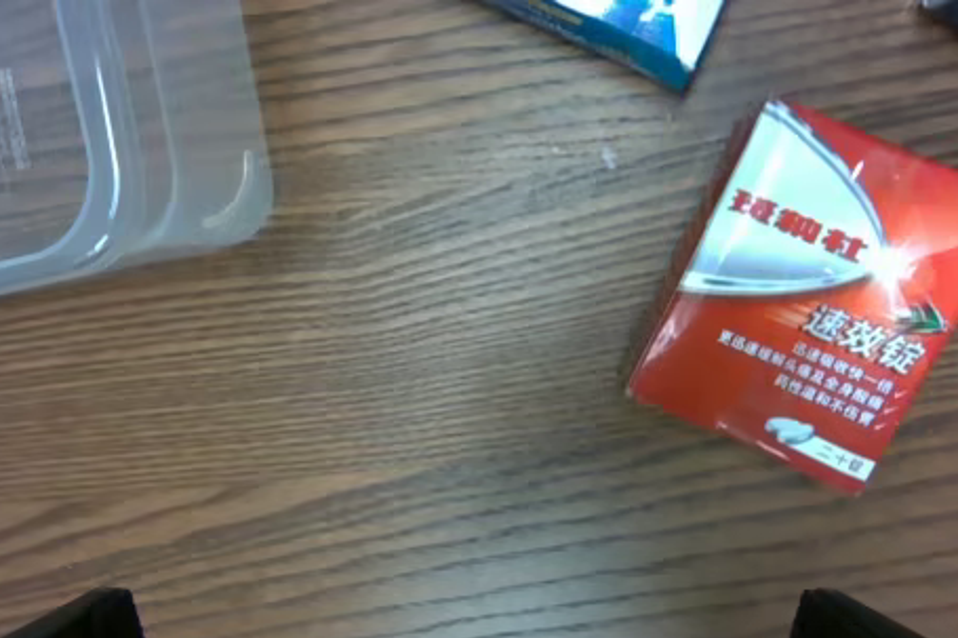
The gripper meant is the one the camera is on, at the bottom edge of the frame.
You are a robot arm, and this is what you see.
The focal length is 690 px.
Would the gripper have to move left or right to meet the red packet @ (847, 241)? right
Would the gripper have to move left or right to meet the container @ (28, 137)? left
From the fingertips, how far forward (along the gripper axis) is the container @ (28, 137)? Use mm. 188 mm
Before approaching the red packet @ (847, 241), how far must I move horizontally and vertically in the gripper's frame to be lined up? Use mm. 102 mm to the right, then 30 mm up
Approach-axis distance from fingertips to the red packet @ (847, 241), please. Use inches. 4.1 in
